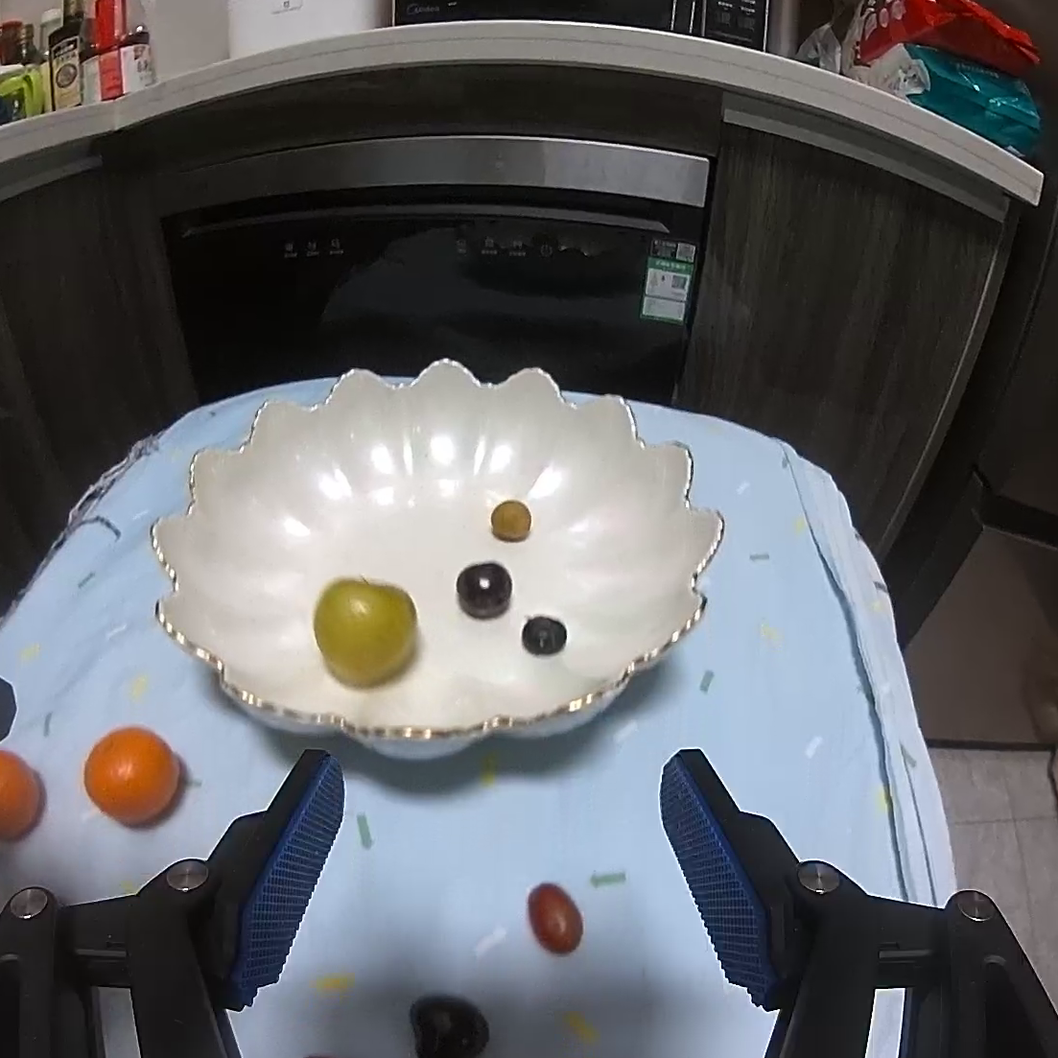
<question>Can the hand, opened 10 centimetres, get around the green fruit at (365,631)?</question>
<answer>yes</answer>
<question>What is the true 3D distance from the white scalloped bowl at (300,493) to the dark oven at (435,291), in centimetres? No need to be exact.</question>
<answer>31 centimetres</answer>
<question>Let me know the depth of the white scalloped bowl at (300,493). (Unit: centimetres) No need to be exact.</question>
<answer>35 centimetres</answer>
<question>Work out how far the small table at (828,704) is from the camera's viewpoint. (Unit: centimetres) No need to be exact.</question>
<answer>27 centimetres</answer>
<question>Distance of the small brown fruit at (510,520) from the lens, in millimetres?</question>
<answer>334 millimetres</answer>
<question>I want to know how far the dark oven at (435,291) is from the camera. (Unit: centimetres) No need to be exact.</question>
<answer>53 centimetres</answer>
